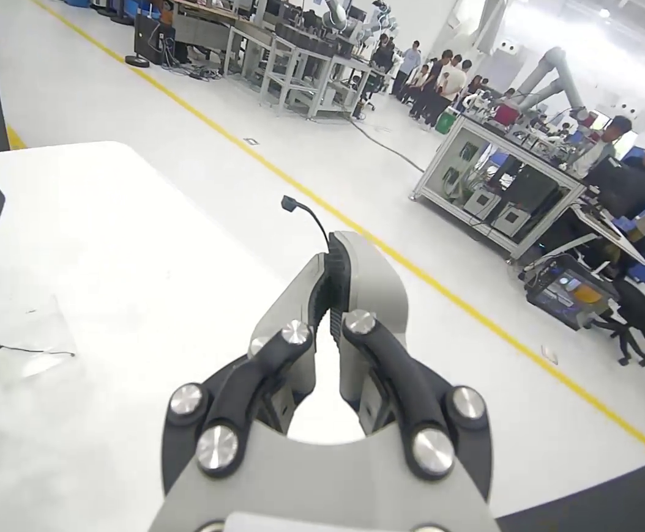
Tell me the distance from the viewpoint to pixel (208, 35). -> Its depth is about 4.02 m.
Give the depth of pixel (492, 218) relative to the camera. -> 2.99 m from the camera.
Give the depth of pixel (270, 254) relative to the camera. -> Around 1.86 m.
